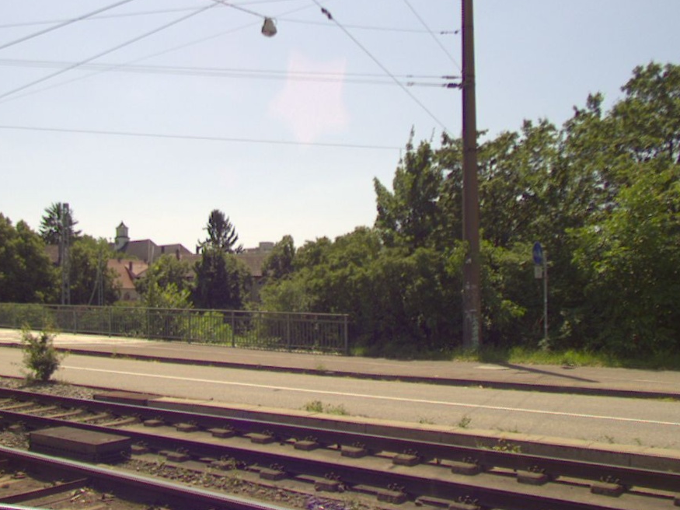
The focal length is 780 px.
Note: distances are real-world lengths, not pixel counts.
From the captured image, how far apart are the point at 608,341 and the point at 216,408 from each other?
14104mm

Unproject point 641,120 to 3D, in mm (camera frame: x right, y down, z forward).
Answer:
(9672, -4216, 27257)

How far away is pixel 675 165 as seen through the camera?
23.3 metres

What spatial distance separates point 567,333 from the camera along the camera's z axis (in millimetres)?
22356

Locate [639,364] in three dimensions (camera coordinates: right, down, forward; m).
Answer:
(7.29, 2.64, 20.34)

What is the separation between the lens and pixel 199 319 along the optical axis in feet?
110

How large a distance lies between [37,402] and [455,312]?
1554cm

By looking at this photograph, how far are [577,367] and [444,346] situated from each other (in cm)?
593

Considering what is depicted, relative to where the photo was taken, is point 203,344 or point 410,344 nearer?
point 410,344

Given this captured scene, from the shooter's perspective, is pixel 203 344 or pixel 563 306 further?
pixel 203 344

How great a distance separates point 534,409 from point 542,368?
636 centimetres

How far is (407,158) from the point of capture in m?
26.4

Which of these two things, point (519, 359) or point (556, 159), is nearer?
point (519, 359)

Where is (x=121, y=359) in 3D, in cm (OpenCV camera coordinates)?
(-650, 302, 2239)

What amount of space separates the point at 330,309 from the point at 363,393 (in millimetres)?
11781

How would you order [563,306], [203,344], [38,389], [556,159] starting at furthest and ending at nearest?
[203,344], [556,159], [563,306], [38,389]

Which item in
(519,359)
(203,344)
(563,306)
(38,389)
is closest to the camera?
(38,389)

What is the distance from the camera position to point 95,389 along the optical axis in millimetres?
13477

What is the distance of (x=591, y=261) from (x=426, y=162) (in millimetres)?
6066

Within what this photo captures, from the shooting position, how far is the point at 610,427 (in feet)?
34.5

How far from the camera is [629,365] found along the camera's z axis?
19.7 m

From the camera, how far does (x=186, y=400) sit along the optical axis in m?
11.4

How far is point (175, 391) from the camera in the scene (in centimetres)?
1382
